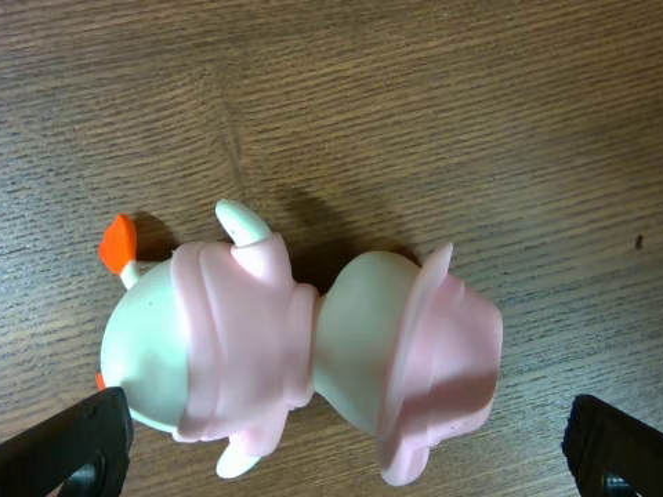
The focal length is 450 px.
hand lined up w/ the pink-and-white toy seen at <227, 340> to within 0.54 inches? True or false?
False.
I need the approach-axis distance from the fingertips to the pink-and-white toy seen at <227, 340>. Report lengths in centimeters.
1.7 centimeters.
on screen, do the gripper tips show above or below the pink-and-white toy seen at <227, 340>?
Below.
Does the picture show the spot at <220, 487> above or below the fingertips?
Below.
